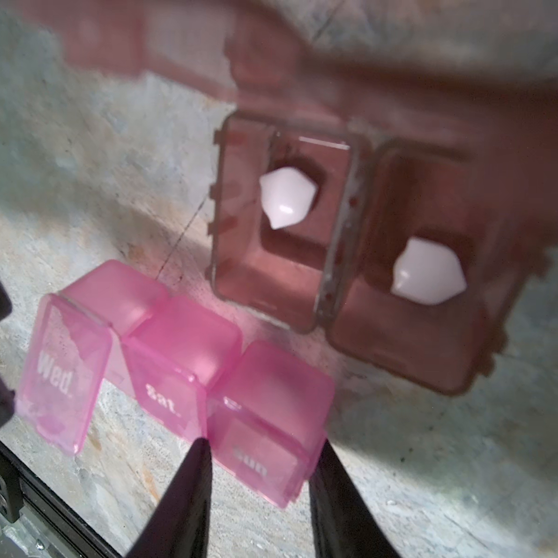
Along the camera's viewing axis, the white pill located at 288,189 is 75 millimeters out.
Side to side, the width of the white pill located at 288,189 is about 14 millimeters.
